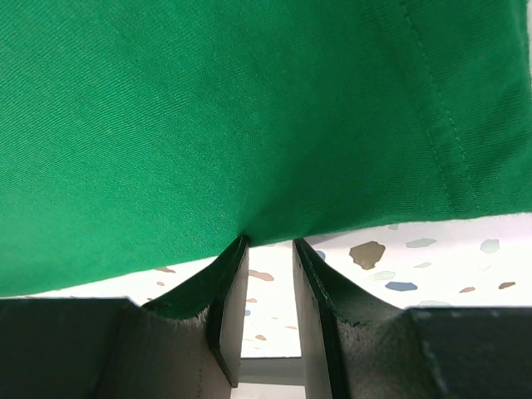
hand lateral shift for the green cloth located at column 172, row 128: Left 2.8 cm.
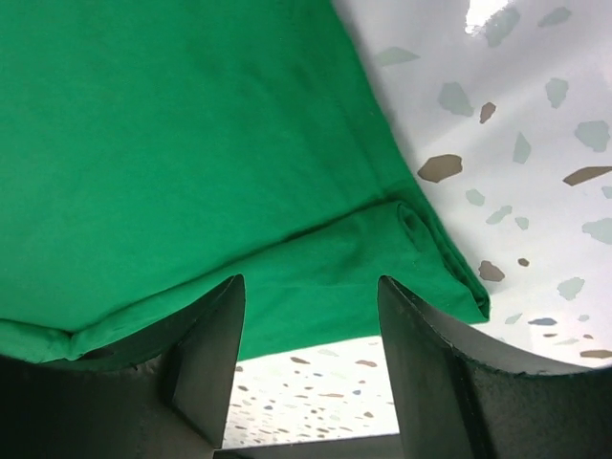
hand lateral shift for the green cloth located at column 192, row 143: Left 5.7 cm.
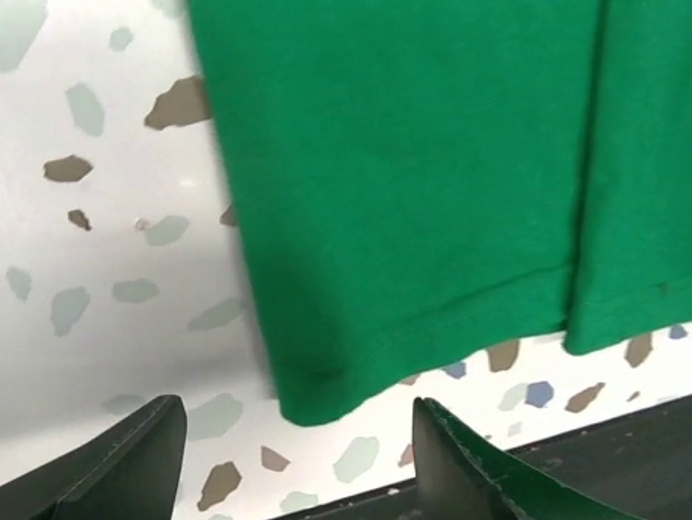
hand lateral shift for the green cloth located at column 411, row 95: Right 3.0 cm.
